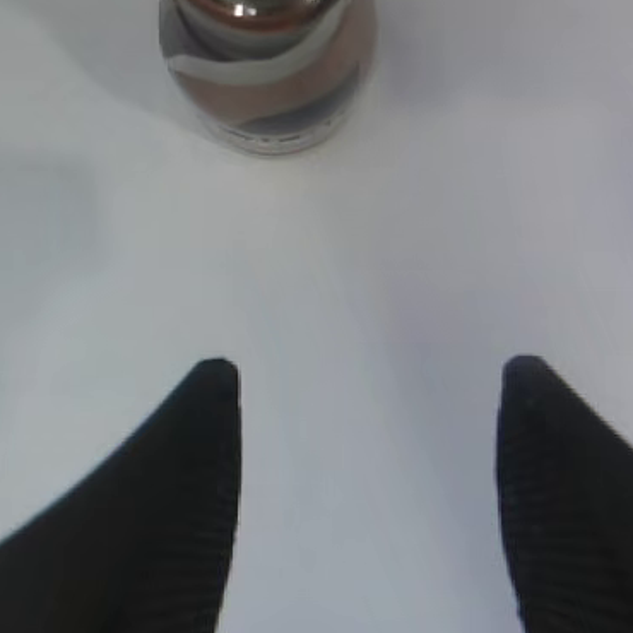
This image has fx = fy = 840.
**Is the bottle at (269, 19) located at the right of the gripper, in this picture?**
Nope.

**Measured only along the gripper's pointing direction, how far away from the fingertips is the bottle at (269, 19) in centimeters?**
Approx. 6.2 cm.

**Tell me whether the bottle at (269, 19) is above or below the gripper axis in the wrist view, and how far. (in centimeters)**
Up by 4.6 cm.

